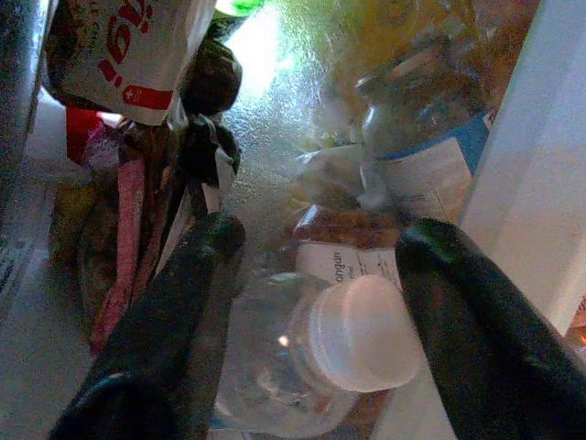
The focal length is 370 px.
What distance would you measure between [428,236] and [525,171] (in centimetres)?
4.1

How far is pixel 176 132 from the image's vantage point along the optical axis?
0.965ft

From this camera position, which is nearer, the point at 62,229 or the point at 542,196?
the point at 542,196

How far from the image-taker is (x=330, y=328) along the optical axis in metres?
0.094

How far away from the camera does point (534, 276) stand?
9.8 centimetres

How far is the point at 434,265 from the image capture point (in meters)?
0.079

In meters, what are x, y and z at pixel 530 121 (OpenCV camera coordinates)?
(0.064, -0.027, 0.101)

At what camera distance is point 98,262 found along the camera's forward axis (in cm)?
31.7

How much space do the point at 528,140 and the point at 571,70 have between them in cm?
1.9

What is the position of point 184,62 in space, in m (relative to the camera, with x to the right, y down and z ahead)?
(-0.074, -0.103, 0.244)

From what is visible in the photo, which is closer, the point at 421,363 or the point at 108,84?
the point at 421,363

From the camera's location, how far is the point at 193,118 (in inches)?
12.88

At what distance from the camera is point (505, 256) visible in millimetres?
104

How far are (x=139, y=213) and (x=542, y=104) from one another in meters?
0.275

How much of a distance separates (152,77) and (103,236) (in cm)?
15.2

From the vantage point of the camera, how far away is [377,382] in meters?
0.089

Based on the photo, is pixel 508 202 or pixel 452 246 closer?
pixel 452 246
